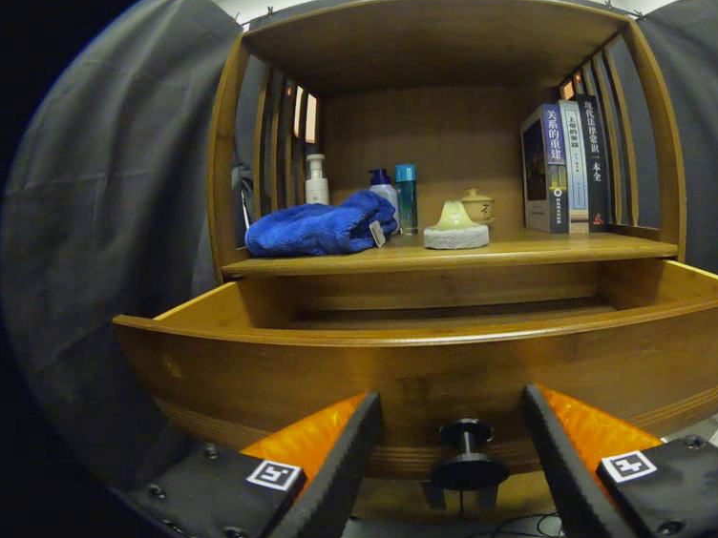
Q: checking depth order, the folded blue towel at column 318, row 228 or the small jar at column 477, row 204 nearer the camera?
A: The closer one is the folded blue towel.
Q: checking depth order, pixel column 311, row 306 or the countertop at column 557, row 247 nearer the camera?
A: The closer one is the countertop at column 557, row 247.
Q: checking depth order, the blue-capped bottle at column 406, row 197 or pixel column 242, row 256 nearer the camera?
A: The closer one is pixel column 242, row 256.
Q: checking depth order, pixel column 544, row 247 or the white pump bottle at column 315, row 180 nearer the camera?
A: The closer one is pixel column 544, row 247.
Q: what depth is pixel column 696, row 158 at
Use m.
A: It's 0.651 m away.
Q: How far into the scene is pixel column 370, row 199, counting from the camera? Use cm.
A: I'd estimate 43.8 cm.
